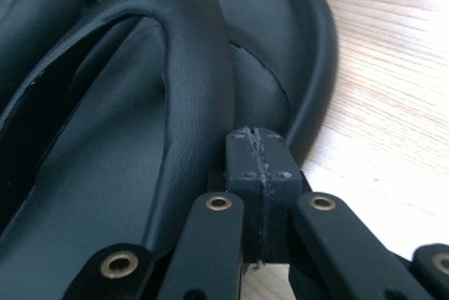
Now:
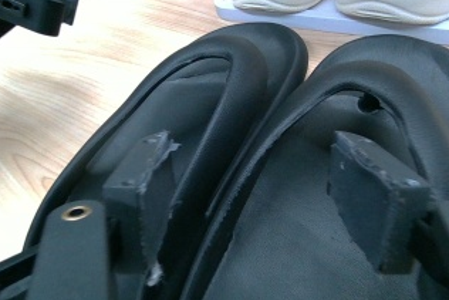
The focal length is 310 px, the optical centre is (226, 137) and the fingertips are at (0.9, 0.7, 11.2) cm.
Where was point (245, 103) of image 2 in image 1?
[37, 27]
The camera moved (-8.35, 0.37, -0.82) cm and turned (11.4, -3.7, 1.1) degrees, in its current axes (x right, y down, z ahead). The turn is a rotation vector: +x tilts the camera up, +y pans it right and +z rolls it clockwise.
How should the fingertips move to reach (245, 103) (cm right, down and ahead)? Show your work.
In image 1: (37, 27)
Lens distortion: small
Without the rotation = (37, 27) rotated by (-11.4, 3.7, -1.1) degrees = (70, 98)
Shift in x = 70 - 245 = -175 px
Pixels from centre = 70 - 226 = -156 px
Depth = (focal length * move right - pixels from centre * move ahead) / shift = (310 * (-8.35) - (-156) * (-0.82)) / (-175) = (-2588.5 - 127.92) / (-175) = -2716.42 / (-175) = 15.5 cm
Right of the camera = (x - centre x) * depth / focal length = (245 - 226) * 15.5 / 310 = 0.9 cm
Down from the camera = (y - centre y) * depth / focal length = (103 - 137) * 15.5 / 310 = -1.7 cm
From the fingertips = (right, down, depth) - fingertips = (0.9, -1.7, 15.5) - (0.9, 0.7, 11.2) = (0.0, -2.4, 4.3) cm
Between the fingers? no
